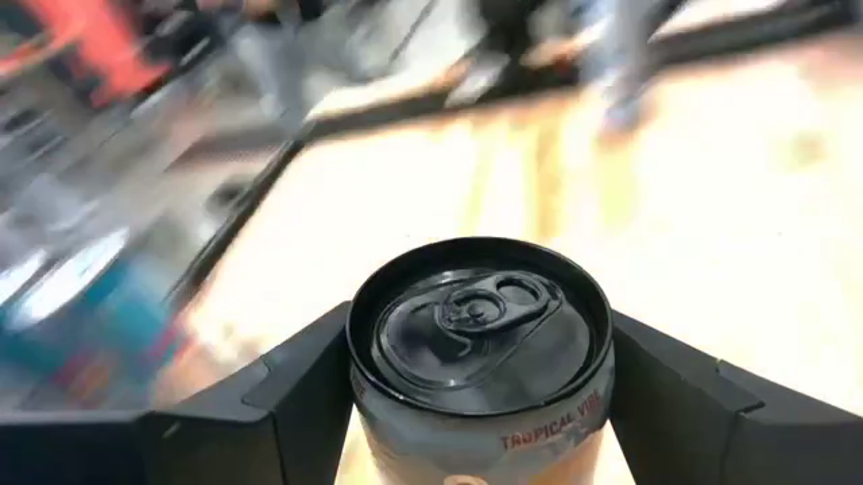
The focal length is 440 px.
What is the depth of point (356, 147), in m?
0.696
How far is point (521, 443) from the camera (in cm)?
7.1
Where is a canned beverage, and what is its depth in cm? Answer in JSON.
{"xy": [480, 317], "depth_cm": 8.7}
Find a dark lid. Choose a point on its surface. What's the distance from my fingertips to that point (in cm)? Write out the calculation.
Where the fingertips would meet: pixel (475, 322), depth ≈ 11.0 cm
Dark lid: pixel (480, 345), depth ≈ 8.2 cm
Forward = object depth - fingertip depth = 8.2 - 11.0 = -2.8 cm
Right of the fingertips ≈ -0.2 cm
Down from the fingertips ≈ 0.0 cm
Total distance = sqrt(forward^2 + right^2 + down^2) = sqrt((-2.8)^2 + (-0.2)^2 + 0.0^2) = 2.8 cm
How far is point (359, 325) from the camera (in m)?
0.093
